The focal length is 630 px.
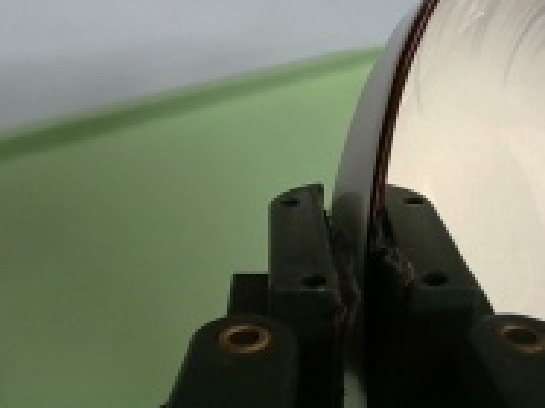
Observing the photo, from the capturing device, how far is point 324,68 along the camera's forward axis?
385 millimetres

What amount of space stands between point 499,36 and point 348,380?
0.404ft

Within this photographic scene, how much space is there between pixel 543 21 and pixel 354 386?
13.5cm

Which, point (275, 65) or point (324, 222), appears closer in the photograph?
point (324, 222)

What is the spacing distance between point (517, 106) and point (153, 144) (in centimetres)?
16.6

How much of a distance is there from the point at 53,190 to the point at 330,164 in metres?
0.167

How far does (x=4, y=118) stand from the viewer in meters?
0.259

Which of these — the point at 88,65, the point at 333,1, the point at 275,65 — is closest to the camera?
the point at 88,65

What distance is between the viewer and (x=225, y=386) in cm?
6.5

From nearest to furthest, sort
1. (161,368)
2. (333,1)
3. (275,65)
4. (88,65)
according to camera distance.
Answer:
(161,368), (88,65), (275,65), (333,1)

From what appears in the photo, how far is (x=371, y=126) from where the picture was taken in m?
0.105

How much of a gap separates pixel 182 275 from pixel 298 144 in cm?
11.3

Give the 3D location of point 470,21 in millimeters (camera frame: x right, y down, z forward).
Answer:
(52, -48, 167)

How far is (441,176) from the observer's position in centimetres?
17.9

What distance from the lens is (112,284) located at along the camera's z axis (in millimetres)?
260

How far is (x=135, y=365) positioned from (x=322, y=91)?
20.5cm

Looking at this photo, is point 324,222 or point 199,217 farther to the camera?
point 199,217

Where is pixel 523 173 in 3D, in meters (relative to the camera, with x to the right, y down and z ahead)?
(0.079, -0.010, 0.199)

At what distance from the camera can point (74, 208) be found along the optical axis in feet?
0.855

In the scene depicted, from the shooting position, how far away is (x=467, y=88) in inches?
7.08

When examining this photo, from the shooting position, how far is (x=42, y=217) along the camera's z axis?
25.1 centimetres

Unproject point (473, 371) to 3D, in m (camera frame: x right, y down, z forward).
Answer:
(0.023, 0.019, 0.070)

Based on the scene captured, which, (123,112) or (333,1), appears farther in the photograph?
(333,1)
